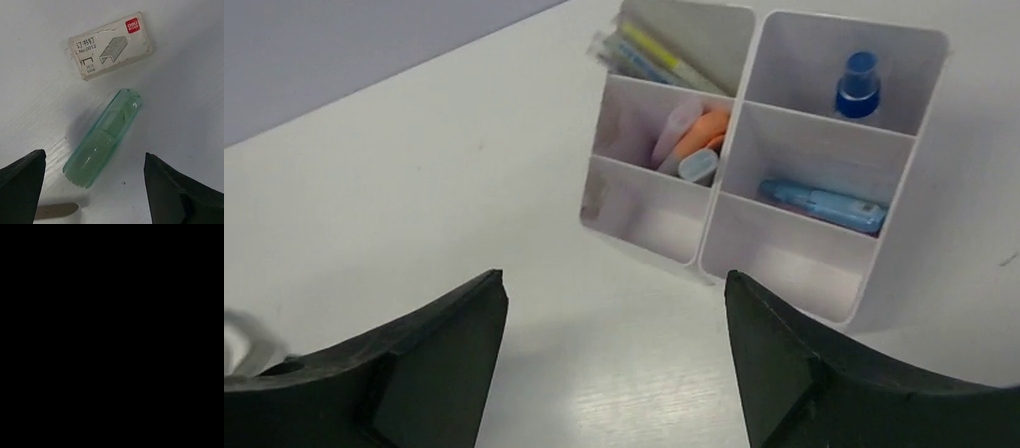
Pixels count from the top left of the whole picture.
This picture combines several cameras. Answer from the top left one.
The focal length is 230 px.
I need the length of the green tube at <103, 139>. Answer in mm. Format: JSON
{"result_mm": 85}
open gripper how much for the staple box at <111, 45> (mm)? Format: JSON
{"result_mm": 30}
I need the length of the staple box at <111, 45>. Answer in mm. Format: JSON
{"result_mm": 52}
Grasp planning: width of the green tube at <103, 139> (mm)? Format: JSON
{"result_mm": 25}
